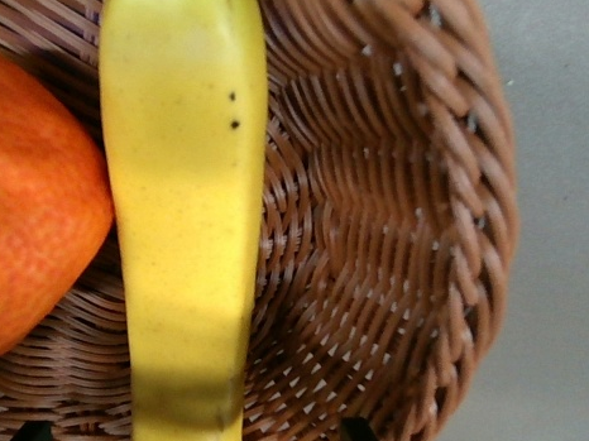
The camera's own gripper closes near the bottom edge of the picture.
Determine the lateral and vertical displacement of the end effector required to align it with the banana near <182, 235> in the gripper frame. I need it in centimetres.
left: 0.0 cm, up: 6.8 cm
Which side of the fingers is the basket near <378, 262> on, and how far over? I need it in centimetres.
right: 5.4 cm
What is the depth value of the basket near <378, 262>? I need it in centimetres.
14.2 cm
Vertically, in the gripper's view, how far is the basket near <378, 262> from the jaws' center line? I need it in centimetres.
up: 5.8 cm
